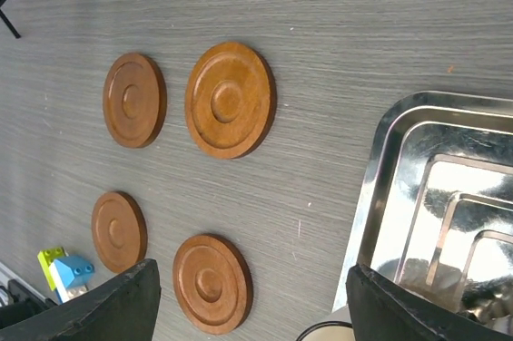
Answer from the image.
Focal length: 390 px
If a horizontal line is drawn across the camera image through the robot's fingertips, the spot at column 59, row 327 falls below it.
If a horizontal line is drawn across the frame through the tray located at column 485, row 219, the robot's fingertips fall below it.
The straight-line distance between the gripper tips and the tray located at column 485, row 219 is 199 mm.
